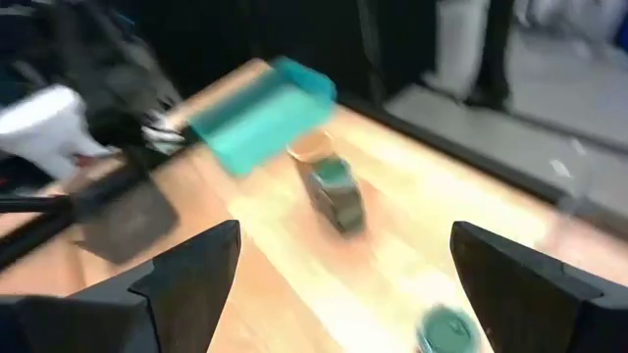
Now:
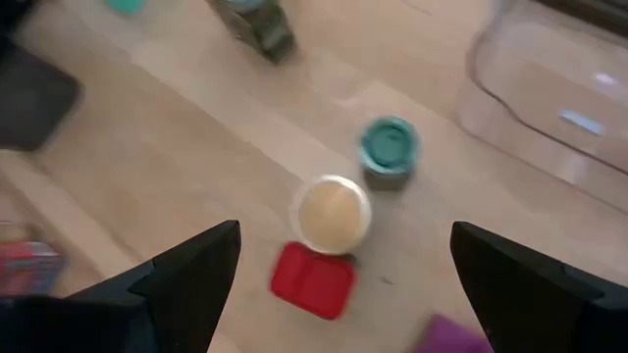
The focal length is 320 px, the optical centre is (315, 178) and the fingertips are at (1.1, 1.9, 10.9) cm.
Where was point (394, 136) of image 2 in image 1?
[457, 329]
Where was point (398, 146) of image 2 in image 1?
[460, 339]
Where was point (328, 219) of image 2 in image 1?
out of view
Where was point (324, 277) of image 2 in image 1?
out of view
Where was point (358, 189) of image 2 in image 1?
out of view
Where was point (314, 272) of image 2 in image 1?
out of view
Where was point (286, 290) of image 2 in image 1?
out of view
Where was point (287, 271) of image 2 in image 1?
out of view
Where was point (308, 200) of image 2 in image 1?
out of view
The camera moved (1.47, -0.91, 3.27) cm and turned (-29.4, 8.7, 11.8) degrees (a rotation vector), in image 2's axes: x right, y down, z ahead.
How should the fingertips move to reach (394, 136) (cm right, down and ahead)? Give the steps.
Match in image 1: (457, 329)
Lens distortion: small
With the camera's turn undone = (457, 329) rotated by (29.4, -8.7, -11.8) degrees = (402, 130)
Parallax in x = 402 - 394 = 8 px, too small to triangulate
Estimated depth ~ 23.3 cm
Right of the camera = (x - centre x) * depth / focal length = (394 - 315) * 23.3 / 320 = 5.8 cm
Down from the camera = (y - centre y) * depth / focal length = (136 - 178) * 23.3 / 320 = -3.1 cm
Offset = (right, down, depth) - fingertips = (5.8, -3.1, 23.3) - (1.1, 1.9, 10.9) = (4.7, -5.0, 12.4) cm
Is that point where the fingertips would close? no
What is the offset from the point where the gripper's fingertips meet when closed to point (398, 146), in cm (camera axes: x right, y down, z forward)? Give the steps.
Match in image 1: (460, 339)
Lens distortion: small
With the camera's turn undone = (460, 339) rotated by (29.4, -8.7, -11.8) degrees = (404, 137)
Parallax in y = 137 - 146 = -9 px, too small to triangulate
Estimated depth ~ 23.2 cm
Right of the camera = (x - centre x) * depth / focal length = (398 - 315) * 23.2 / 320 = 6.0 cm
Down from the camera = (y - centre y) * depth / focal length = (146 - 178) * 23.2 / 320 = -2.3 cm
Offset = (right, down, depth) - fingertips = (6.0, -2.3, 23.2) - (1.1, 1.9, 10.9) = (4.9, -4.2, 12.3) cm
Is that point where the fingertips would close? no
